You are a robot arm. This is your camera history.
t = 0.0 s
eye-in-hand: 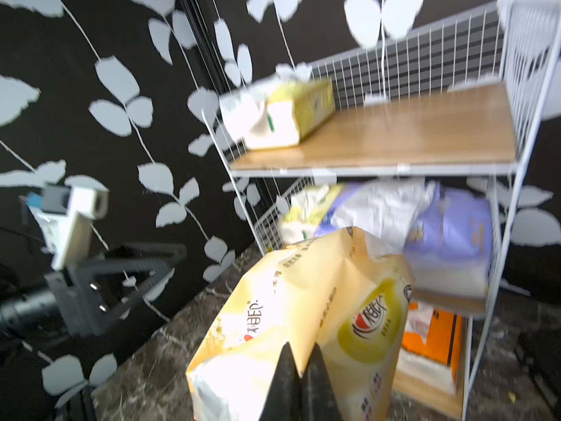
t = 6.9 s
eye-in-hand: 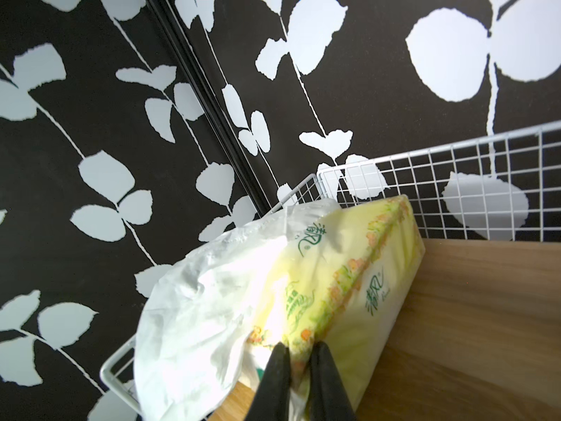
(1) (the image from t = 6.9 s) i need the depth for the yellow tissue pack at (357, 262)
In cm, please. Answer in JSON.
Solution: {"estimate_cm": 11.2}
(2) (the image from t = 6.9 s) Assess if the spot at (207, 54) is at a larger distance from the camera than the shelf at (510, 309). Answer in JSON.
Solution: {"estimate": true}
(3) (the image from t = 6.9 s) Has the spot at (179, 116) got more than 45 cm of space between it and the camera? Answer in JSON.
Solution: {"estimate": true}
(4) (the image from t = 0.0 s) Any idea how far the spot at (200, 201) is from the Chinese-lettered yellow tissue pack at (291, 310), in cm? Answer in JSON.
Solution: {"estimate_cm": 74.9}
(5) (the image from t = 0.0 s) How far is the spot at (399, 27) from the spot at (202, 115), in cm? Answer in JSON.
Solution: {"estimate_cm": 57.9}
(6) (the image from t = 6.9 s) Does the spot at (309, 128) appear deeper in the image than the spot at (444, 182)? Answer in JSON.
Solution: {"estimate": true}
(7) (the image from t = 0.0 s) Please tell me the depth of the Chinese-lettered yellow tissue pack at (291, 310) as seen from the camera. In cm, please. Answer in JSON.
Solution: {"estimate_cm": 10.0}
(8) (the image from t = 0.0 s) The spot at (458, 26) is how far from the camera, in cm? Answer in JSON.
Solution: {"estimate_cm": 33.7}
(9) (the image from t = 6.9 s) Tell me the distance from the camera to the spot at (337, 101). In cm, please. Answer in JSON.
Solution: {"estimate_cm": 33.8}
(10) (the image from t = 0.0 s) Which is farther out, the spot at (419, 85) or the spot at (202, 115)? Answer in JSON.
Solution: {"estimate": "spot at (202, 115)"}
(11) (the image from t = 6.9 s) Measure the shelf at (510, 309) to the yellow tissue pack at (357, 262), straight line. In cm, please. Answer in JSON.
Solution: {"estimate_cm": 8.9}
